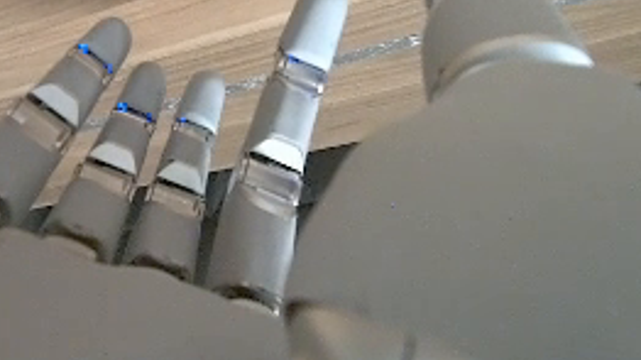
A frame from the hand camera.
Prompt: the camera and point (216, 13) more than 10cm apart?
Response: Yes

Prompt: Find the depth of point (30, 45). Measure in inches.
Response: 9.0in

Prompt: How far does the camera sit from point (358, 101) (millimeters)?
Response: 429mm

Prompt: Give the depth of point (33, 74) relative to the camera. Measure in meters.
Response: 0.258m

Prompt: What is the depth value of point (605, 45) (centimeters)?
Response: 42.1cm

